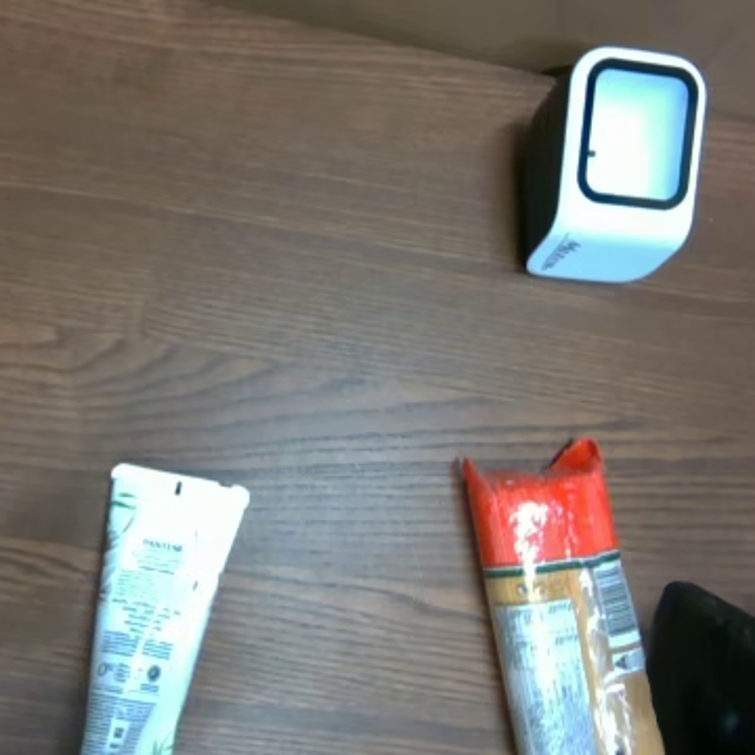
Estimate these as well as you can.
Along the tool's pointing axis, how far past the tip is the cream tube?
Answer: 22.8 cm.
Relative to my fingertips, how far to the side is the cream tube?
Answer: Left by 5.9 cm.
